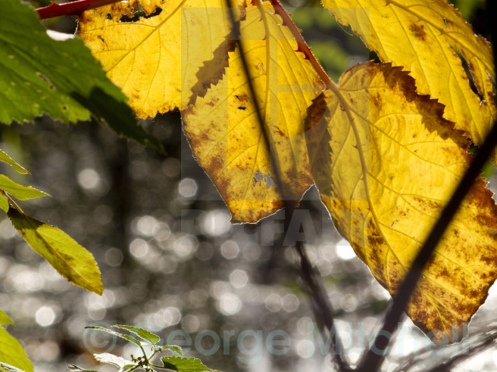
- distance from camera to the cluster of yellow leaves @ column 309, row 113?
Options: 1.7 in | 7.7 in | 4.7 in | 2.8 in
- 7.7 in
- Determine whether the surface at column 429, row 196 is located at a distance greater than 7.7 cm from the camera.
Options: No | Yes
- Yes
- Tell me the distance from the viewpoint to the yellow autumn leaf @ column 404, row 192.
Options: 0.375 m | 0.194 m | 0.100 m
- 0.194 m
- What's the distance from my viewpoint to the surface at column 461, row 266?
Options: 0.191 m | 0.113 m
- 0.191 m
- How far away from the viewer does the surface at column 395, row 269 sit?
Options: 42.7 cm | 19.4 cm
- 19.4 cm
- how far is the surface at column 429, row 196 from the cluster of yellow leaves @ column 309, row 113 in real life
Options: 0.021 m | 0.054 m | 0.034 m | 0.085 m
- 0.034 m
